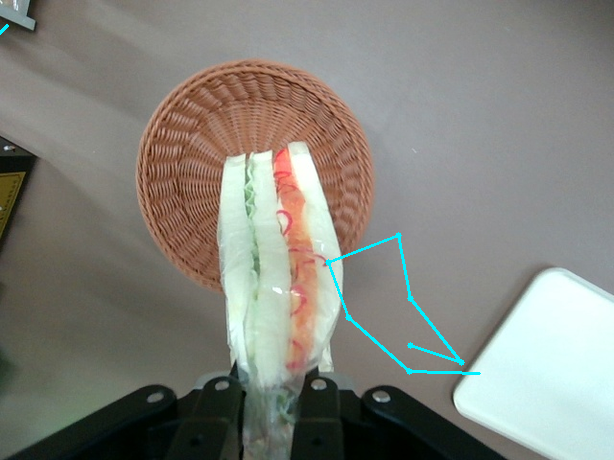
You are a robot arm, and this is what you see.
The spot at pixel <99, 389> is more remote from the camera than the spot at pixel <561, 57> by 12 cm.
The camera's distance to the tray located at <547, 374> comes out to 56 cm.
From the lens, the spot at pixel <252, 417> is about 12 cm away.
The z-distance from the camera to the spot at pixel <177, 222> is 50 cm.
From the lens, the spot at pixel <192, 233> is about 51 cm away.
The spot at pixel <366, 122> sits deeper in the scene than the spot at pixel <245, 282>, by 34 cm.
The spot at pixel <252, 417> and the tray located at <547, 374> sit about 60 cm from each other.
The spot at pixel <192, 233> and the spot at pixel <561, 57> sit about 53 cm from each other.
